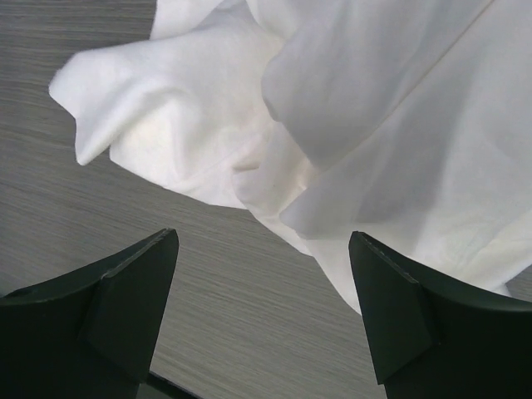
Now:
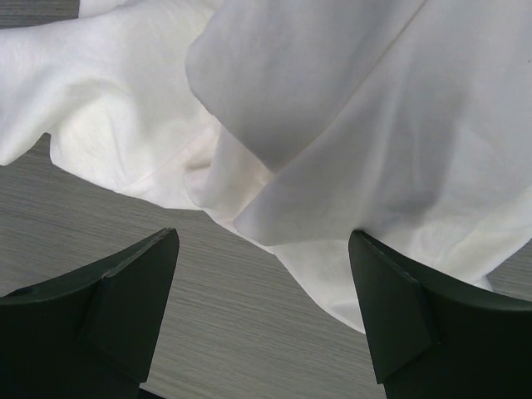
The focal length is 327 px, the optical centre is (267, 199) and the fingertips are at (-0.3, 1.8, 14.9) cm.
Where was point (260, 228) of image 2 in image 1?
[303, 222]
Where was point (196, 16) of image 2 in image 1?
[257, 40]
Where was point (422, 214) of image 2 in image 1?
[449, 219]
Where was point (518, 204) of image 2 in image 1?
out of view
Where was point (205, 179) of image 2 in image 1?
[252, 179]
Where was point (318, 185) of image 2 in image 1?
[358, 186]
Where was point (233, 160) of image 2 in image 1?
[279, 162]
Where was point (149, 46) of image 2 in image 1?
[215, 63]
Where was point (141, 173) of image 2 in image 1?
[193, 171]
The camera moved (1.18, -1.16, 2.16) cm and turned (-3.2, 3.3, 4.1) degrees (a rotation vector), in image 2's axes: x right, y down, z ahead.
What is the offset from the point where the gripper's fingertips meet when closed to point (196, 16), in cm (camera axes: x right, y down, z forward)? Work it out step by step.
In image 1: (257, 40)
Lens distortion: small
With the camera's turn undone = (257, 40) rotated by (3.2, -3.3, -4.1) degrees = (225, 18)
Parallax in x = 225 - 196 = 29 px
Pixels from centre = 225 - 267 = -42 px
Depth = (focal length × move right - pixels from centre × move ahead) / parallax = (327 × 1.18 - (-42) × 2.16) / 29 = (385.86 - (-90.72)) / 29 = 476.58 / 29 = 16.4 cm
Right of the camera = (x - centre x) × depth / focal length = (196 - 267) × 16.4 / 327 = -3.6 cm
Down from the camera = (y - centre y) × depth / focal length = (16 - 199) × 16.4 / 327 = -9.2 cm
From the fingertips = (right, down, depth) - fingertips = (-3.6, -9.2, 16.4) - (-0.3, 1.8, 14.9) = (-3.3, -11.0, 1.5) cm
Between the fingers? no
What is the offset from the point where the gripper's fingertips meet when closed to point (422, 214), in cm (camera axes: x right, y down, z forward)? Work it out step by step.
In image 1: (449, 219)
Lens distortion: small
With the camera's turn undone = (449, 219) rotated by (3.2, -3.3, -4.1) degrees = (425, 188)
Parallax in y = 188 - 214 = -26 px
Pixels from centre = 188 - 199 = -11 px
Depth = (focal length × move down - pixels from centre × move ahead) / parallax = (327 × (-1.16) - (-11) × 2.16) / (-26) = (-379.32 - (-23.76)) / (-26) = -355.56 / (-26) = 13.7 cm
Right of the camera = (x - centre x) × depth / focal length = (422 - 267) × 13.7 / 327 = 6.5 cm
Down from the camera = (y - centre y) × depth / focal length = (214 - 199) × 13.7 / 327 = 0.6 cm
From the fingertips = (right, down, depth) - fingertips = (6.5, 0.6, 13.7) - (-0.3, 1.8, 14.9) = (6.8, -1.2, -1.2) cm
Between the fingers? no
